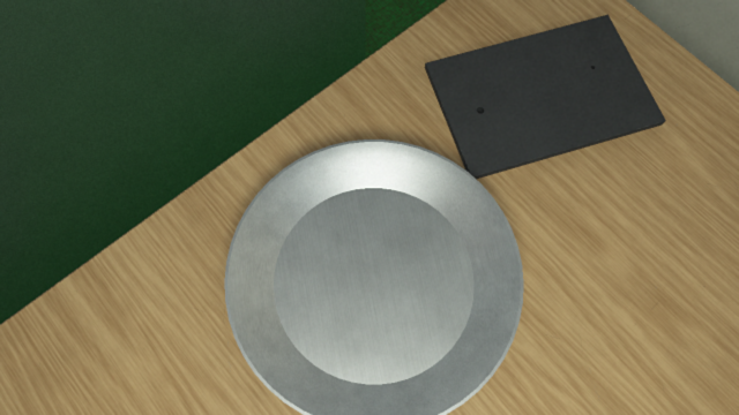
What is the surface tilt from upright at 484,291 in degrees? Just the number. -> 54
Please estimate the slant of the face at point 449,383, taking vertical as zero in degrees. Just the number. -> 53
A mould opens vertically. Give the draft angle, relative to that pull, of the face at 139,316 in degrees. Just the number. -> 90
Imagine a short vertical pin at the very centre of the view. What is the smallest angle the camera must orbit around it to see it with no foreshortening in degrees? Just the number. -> 70
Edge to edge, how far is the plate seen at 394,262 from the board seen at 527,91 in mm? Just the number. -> 21
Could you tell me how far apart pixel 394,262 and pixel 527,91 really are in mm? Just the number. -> 223
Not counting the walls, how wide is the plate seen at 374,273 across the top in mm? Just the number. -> 252
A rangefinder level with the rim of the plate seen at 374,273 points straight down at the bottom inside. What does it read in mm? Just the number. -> 28
